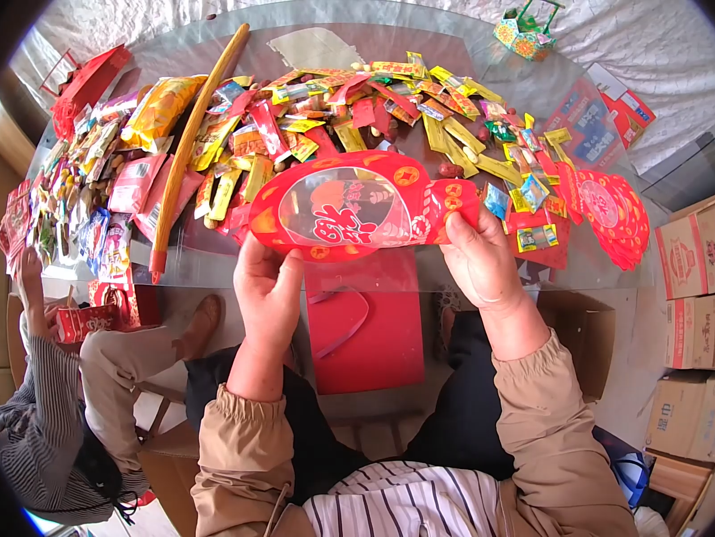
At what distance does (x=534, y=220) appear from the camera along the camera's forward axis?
15.63 inches

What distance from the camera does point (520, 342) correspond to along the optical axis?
244 mm

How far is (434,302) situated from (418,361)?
31.8 centimetres

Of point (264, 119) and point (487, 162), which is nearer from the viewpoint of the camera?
point (264, 119)

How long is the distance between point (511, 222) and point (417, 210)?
269 mm

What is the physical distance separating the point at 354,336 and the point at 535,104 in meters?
1.199

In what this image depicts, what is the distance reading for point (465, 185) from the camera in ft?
0.686

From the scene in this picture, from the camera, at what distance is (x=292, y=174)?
0.174 m

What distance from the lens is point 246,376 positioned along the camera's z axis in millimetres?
265

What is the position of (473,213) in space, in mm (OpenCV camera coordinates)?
(96, -46, 214)

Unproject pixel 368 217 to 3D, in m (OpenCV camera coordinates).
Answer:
(0.012, -0.059, 0.315)

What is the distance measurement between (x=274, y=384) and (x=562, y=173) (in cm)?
60.3

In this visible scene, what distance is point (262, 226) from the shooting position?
220 millimetres

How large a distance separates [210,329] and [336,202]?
73.4 centimetres

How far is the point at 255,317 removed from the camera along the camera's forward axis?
0.837 feet

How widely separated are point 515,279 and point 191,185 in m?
0.462

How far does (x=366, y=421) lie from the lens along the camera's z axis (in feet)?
2.548

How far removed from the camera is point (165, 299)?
0.804m

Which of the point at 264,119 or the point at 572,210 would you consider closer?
the point at 264,119

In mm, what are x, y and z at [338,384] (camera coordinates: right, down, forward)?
(-43, 250, 558)
